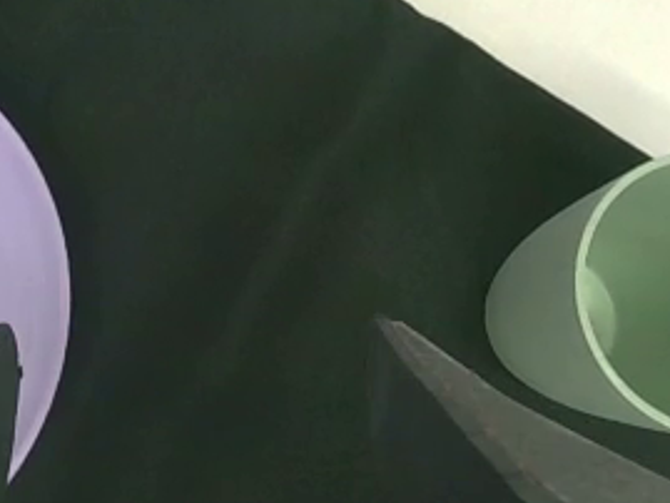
(1) What distance separates the spot at 252,342 from the spot at 489,78 (metres)? Just the number.
Solution: 0.136
(2) How distant is the spot at 155,140 from the spot at 222,282 (metres)? Just the number.
Solution: 0.058
(3) Quick one: depth of the spot at 489,78 (metres)? Just the number.
Solution: 0.381
(4) Give me the depth of the spot at 623,496. I need it in metres. Just the number.
Solution: 0.086
(5) What's the camera's distance to the spot at 222,282 (metres)? Just the number.
Solution: 0.350
(6) Give an estimate of the distance between the spot at 280,215 and the spot at 623,496. I need it in metres. Just the number.
Solution: 0.277
(7) Would you say the spot at 252,342 sits under 0.84 m away from the camera?
Solution: Yes
(8) What distance is the spot at 666,446 from the camera at (metres)? Just the number.
Solution: 0.371
